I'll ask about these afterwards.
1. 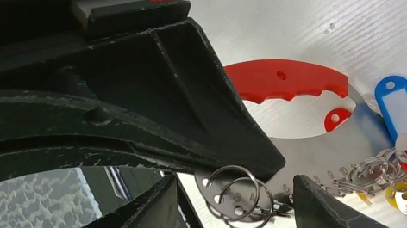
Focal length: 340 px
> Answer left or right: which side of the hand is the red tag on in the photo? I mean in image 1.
right
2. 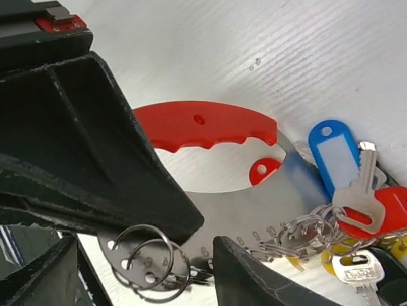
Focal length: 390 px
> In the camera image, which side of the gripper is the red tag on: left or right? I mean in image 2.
right
